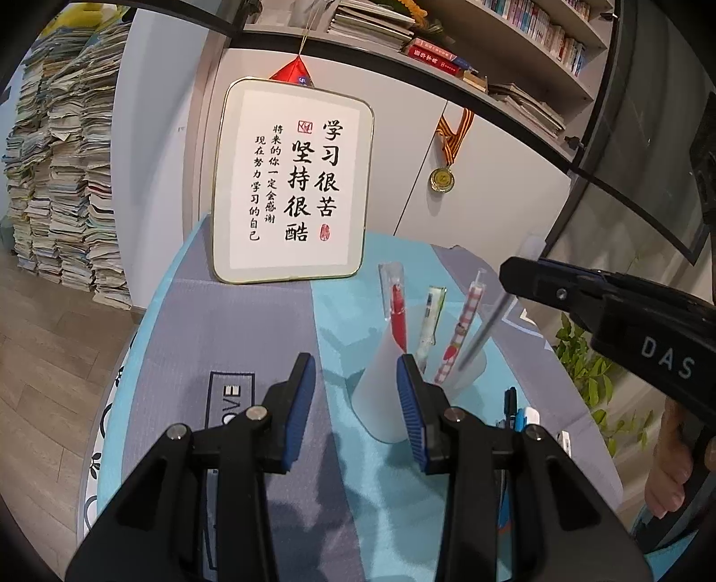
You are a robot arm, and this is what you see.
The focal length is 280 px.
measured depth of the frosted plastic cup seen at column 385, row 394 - 17.9 cm.
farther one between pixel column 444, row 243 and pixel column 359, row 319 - Pixel column 444, row 243.
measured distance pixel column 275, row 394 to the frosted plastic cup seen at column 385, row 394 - 10.8 cm.
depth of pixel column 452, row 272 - 48.1 cm.
